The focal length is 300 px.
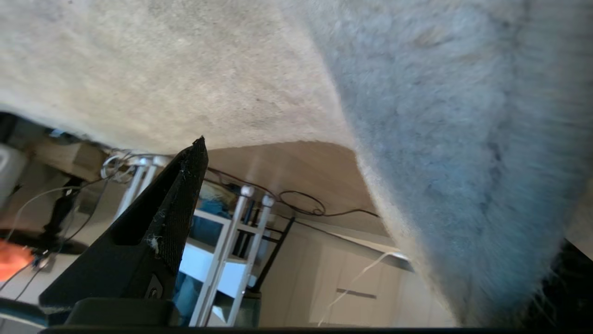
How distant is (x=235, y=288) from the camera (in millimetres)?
1239

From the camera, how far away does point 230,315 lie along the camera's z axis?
1249 millimetres

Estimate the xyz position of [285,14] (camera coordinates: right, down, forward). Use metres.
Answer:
(-0.008, -0.118, 0.220)

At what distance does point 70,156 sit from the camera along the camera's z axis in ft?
4.16

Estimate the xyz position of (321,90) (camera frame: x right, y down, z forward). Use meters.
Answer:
(0.026, -0.086, 0.310)

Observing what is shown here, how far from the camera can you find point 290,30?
233mm

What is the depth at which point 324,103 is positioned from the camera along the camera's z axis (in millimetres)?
338

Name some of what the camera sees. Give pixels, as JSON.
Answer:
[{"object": "looped cable", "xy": [301, 203]}]

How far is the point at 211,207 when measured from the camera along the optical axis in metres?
1.51

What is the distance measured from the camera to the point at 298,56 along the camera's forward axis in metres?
0.27

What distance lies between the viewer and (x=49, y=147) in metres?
1.25
